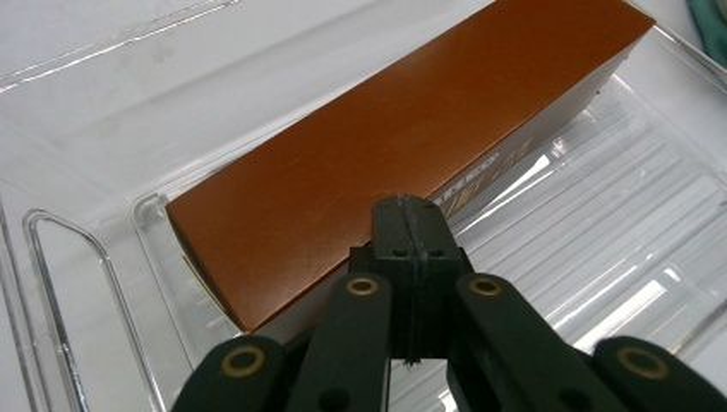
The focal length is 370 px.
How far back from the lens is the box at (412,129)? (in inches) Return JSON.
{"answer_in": 4.9}

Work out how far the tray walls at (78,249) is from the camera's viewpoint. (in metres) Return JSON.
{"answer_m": 0.167}

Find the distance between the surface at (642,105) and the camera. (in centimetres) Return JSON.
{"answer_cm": 20.0}

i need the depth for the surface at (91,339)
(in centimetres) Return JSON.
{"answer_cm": 15.1}

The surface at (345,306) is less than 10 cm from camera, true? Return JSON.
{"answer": true}

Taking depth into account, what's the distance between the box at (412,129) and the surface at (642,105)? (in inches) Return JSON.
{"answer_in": 6.2}

